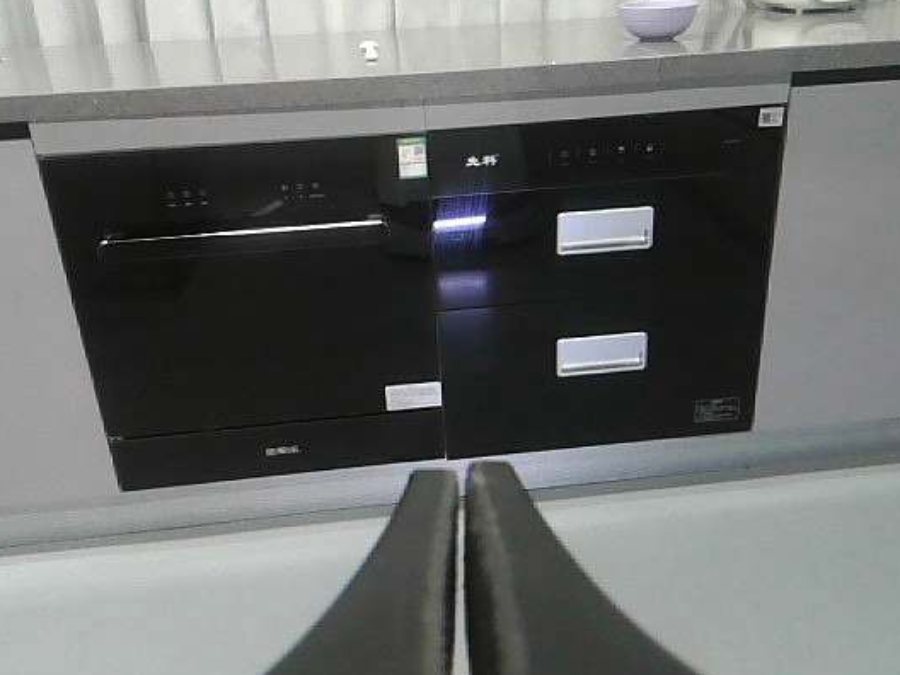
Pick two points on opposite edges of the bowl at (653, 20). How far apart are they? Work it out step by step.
Actual span ≈ 11.2 cm
Edges: (623, 20), (691, 20)
Apparent span = 691 - 623 = 68 px
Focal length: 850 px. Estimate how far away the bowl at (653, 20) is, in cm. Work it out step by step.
Distance from the camera = focal length * actual span / apparent span = 850 * 11.2 / 68 = 140.0 cm
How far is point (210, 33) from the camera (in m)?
1.823
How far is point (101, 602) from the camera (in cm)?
142.8
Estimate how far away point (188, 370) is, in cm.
143.5
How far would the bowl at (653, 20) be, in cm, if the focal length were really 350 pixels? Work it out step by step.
Distance from the camera = focal length * actual span / apparent span = 350 * 11.2 / 68 = 57.6 cm
